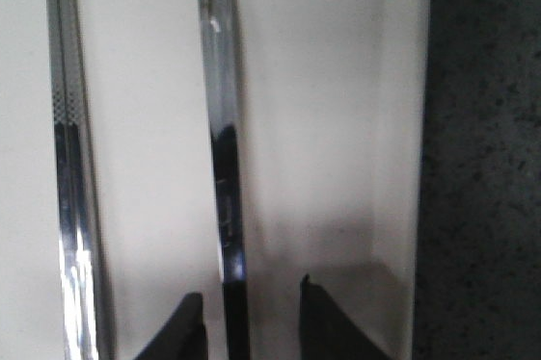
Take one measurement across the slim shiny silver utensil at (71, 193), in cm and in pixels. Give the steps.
True size ≈ 1.0 cm
Edge pixels: (58, 194), (93, 192)
Apparent size = √((93 − 58)² + (194 − 192)²) = 35 px
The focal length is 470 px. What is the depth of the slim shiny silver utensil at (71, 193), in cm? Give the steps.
Distance from the camera = focal length × true size / apparent size = 470 × 1.0 / 35 = 13.4 cm
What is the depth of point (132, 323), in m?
0.138
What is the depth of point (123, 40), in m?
0.135
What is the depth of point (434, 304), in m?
0.125
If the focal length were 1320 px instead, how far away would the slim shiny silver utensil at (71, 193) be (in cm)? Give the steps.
Distance from the camera = focal length × true size / apparent size = 1320 × 1.0 / 35 = 37.7 cm
